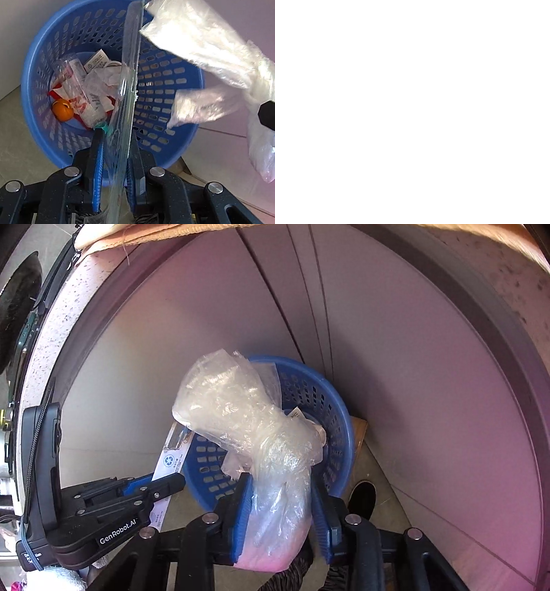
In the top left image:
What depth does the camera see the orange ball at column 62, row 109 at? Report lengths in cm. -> 39.8 centimeters.
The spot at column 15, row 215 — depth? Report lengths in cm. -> 5.2 centimeters.
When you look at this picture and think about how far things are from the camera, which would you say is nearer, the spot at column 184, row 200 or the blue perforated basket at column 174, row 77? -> The spot at column 184, row 200.
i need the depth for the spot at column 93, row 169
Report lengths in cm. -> 8.7 centimeters.
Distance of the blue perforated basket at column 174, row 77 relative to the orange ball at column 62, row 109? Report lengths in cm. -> 24.8 centimeters.
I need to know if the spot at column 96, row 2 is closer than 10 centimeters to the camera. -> No.
